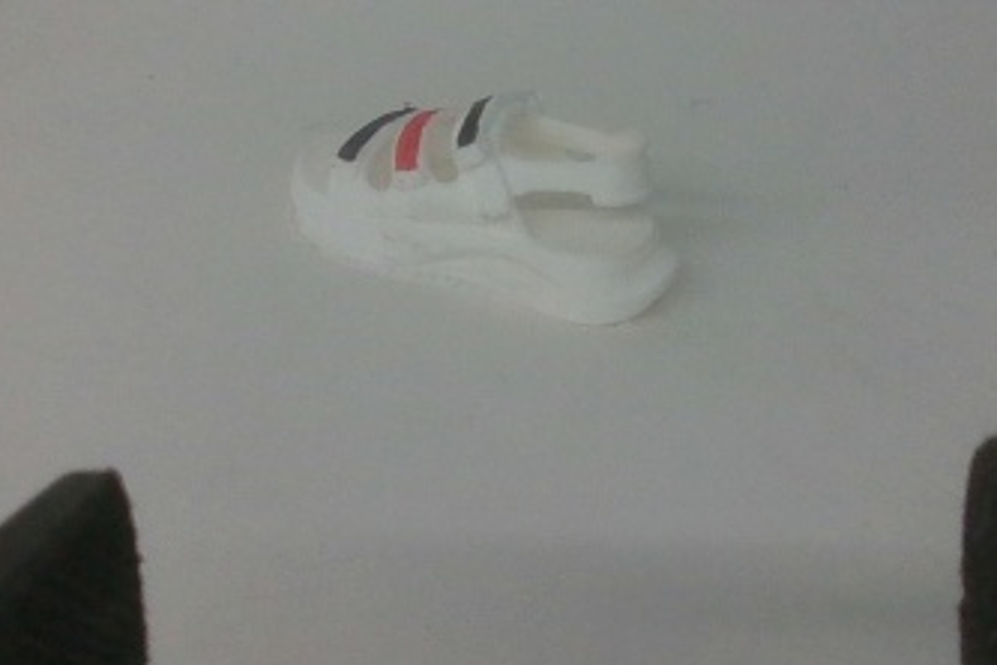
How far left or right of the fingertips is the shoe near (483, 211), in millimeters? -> Left 14 mm.
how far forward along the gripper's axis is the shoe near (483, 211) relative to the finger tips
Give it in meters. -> 0.269 m.
